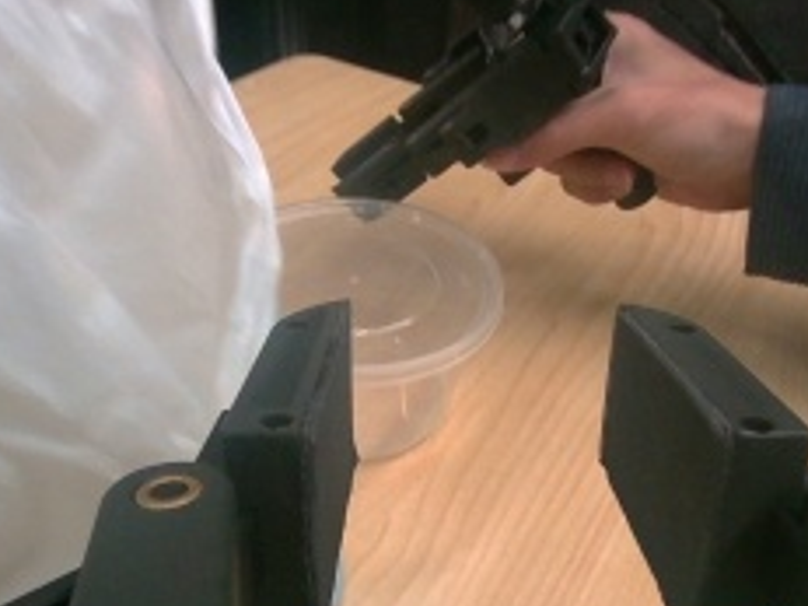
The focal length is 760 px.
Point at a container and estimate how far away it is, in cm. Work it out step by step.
Position in the image: (379, 253)
Edge pixels: (391, 204), (391, 453)
Span in the image = 453 - 204 = 249 px
Real span ~ 10.9 cm
Depth = focal length * real span / span in the image = 760 * 10.9 / 249 = 33.3 cm
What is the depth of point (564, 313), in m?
0.41
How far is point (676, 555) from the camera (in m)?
0.09
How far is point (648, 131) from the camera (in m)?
0.33
